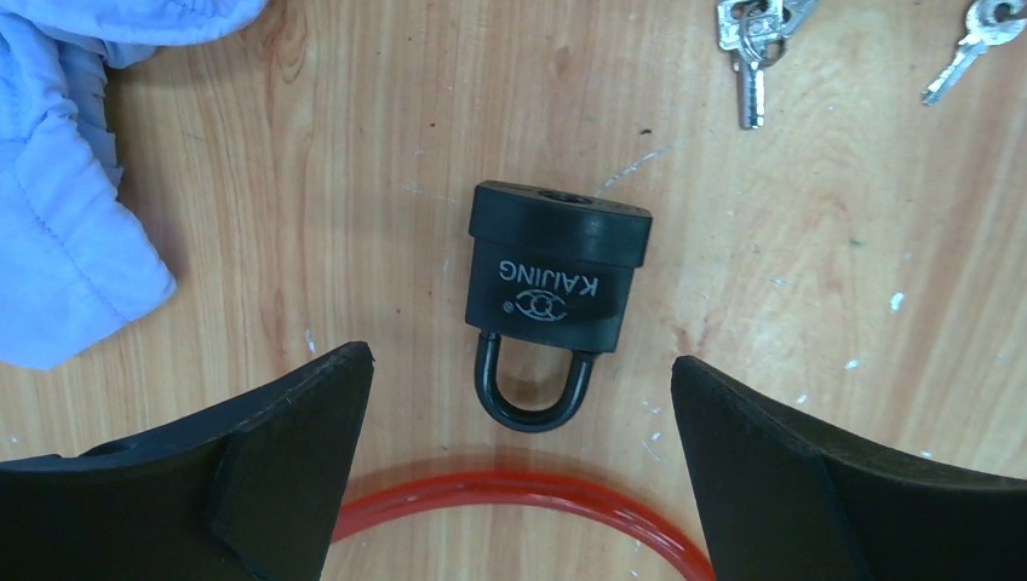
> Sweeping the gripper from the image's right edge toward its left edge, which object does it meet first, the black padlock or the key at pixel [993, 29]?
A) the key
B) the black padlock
A
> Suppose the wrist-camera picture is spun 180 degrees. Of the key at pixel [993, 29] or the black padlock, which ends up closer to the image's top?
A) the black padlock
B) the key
A
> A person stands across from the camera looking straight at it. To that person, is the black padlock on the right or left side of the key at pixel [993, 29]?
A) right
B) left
A
